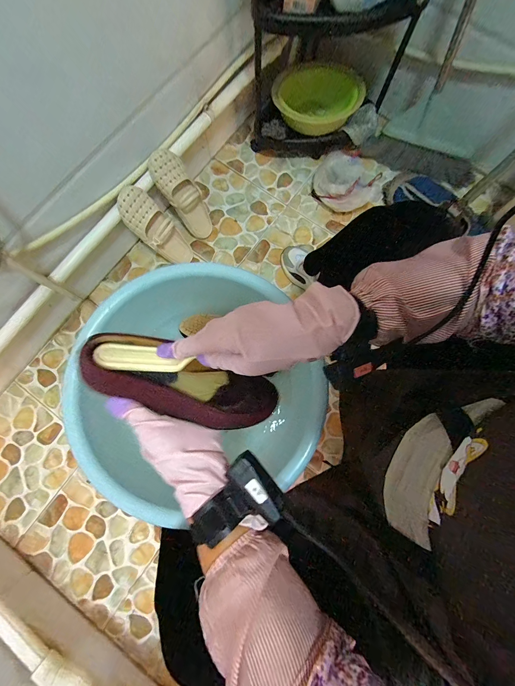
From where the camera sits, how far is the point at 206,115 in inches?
28.22

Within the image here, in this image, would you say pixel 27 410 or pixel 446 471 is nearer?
pixel 446 471

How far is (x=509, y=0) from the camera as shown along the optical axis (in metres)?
0.419

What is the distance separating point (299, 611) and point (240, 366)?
8.54 inches

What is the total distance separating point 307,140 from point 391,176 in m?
0.268

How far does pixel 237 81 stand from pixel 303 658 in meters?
1.004

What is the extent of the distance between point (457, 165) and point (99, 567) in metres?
1.375

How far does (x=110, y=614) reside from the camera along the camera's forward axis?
2.242 ft

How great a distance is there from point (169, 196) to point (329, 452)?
77.3 centimetres

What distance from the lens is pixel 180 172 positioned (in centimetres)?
70.1

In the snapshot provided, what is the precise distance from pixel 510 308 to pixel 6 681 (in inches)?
38.07

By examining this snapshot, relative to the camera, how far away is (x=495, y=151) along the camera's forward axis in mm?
694

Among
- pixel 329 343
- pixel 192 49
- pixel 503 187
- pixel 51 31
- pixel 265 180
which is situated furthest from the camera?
pixel 265 180

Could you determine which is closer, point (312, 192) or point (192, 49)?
point (192, 49)

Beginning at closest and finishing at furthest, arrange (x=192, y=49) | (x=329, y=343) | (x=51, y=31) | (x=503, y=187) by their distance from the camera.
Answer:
(x=329, y=343)
(x=51, y=31)
(x=192, y=49)
(x=503, y=187)

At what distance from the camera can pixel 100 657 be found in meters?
0.629

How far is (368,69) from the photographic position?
652 mm

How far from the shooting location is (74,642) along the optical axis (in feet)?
2.041

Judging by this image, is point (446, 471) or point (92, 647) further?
point (92, 647)

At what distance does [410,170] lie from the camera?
0.779 metres

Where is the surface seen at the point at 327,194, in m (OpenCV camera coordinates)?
(0.201, -0.423, 0.802)

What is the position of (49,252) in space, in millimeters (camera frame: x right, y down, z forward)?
(-473, -205, 638)

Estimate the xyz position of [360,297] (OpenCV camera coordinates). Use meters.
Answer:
(0.106, -0.047, 0.288)
